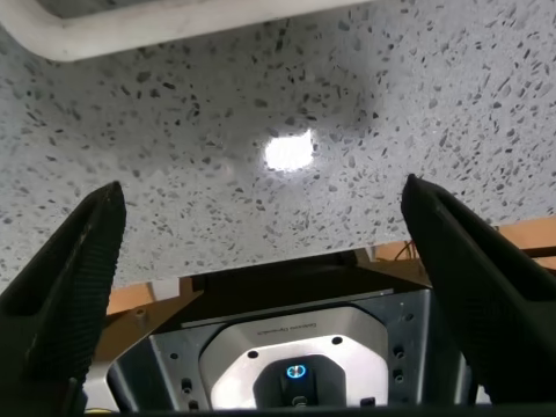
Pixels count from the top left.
- Identify the one closer to the camera: pixel (393, 305) or the white rounded bar seen at (137, 23). Answer in JSON.
- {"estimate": "white rounded bar seen at (137, 23)"}
- Pixel (343, 365) is how far from the camera? Report lengths in mm. Answer in JSON.
- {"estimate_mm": 282}
- Give me the depth of pixel (273, 56). Report lengths in mm. Answer in JSON.
- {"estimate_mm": 133}
- is the camera less than 200 mm away from pixel (104, 140)
Answer in JSON.
- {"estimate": true}
- the depth at pixel (16, 159)? Report lengths in mm. Answer in JSON.
- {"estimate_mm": 134}
- Is pixel (414, 49) out past 350 mm from the camera? Answer in JSON.
- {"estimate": false}
- Give the depth of pixel (342, 45) relative to the camera. Report lengths in mm. Answer in JSON.
- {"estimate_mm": 136}
